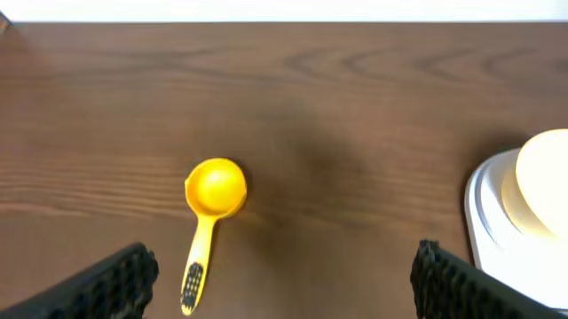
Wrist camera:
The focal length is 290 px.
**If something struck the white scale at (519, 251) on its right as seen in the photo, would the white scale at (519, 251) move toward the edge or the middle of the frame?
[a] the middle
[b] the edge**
a

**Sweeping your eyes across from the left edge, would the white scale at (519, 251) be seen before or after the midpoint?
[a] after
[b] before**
a

